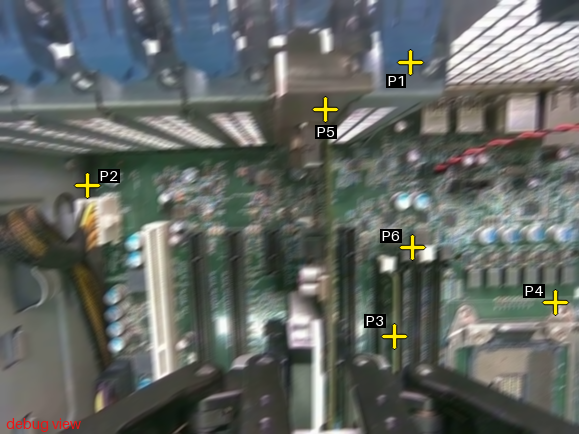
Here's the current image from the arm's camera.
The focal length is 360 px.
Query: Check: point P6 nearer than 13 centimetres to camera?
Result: Nope
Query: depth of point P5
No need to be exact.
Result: Around 10 centimetres
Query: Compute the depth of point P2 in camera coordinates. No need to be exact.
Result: Around 20 centimetres
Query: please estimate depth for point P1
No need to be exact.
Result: Around 8 centimetres
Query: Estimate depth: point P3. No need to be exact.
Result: Around 19 centimetres
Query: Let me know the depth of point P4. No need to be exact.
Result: Around 20 centimetres
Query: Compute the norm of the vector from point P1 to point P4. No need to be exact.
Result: Around 19 centimetres
